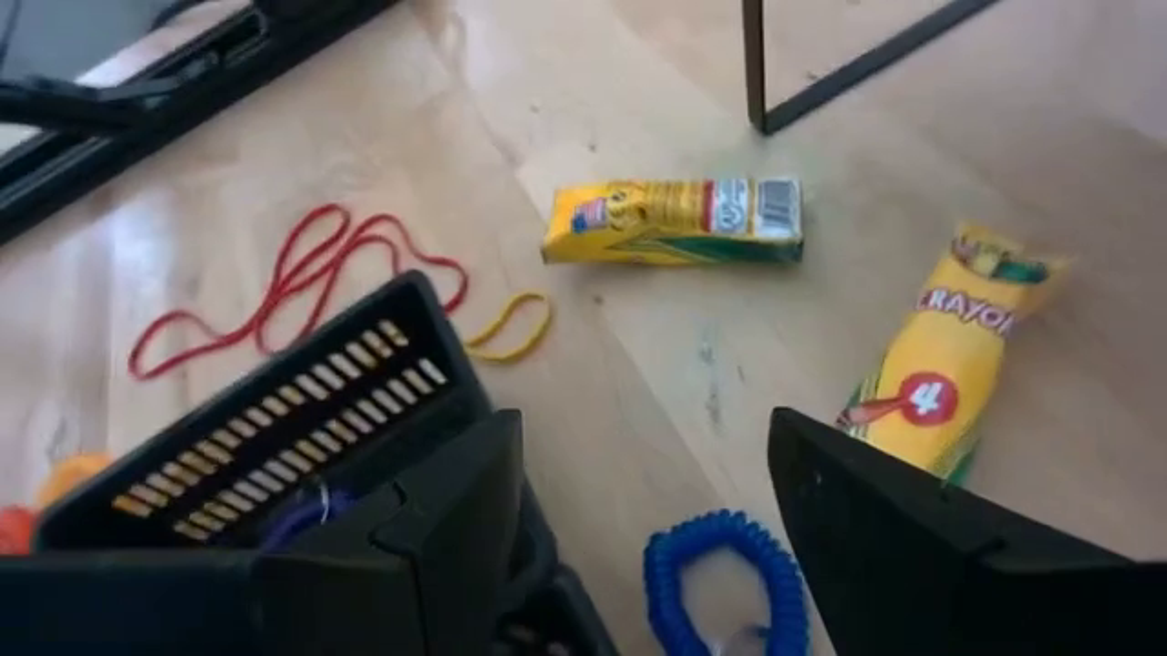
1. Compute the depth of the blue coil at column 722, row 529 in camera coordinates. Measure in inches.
Maybe 6.8 in.
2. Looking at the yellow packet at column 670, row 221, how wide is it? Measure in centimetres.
Just about 3.1 cm.
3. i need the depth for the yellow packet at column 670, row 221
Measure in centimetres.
21.2 cm or so.
